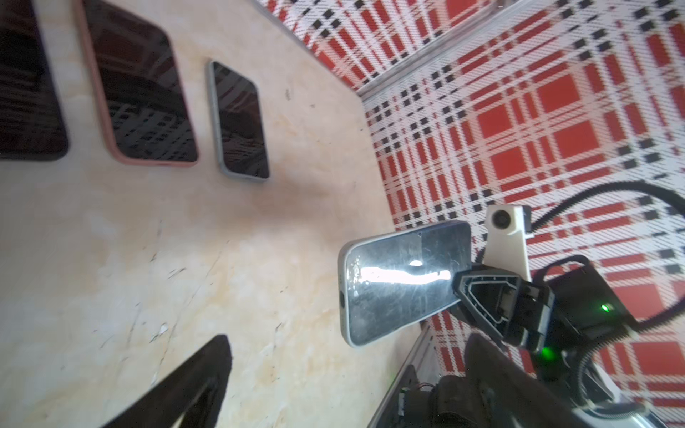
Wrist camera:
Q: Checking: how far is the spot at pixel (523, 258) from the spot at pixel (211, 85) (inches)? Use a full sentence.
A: The estimated distance from the spot at pixel (211, 85) to the spot at pixel (523, 258) is 16.4 inches.
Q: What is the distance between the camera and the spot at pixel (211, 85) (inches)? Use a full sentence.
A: In camera coordinates, the spot at pixel (211, 85) has a depth of 11.9 inches.
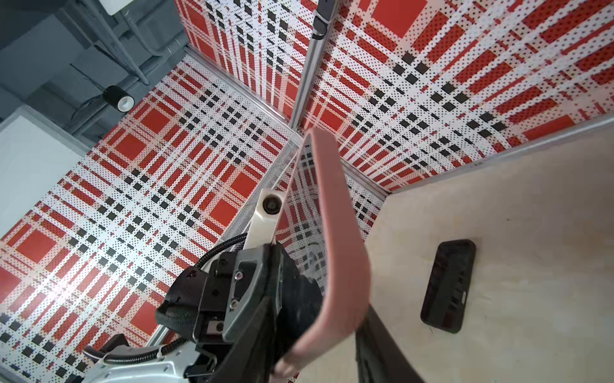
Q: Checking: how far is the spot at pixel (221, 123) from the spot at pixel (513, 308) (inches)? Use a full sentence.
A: The estimated distance from the spot at pixel (513, 308) to the spot at pixel (221, 123) is 35.0 inches.
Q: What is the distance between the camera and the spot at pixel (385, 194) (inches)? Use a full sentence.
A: In camera coordinates, the spot at pixel (385, 194) has a depth of 34.8 inches.
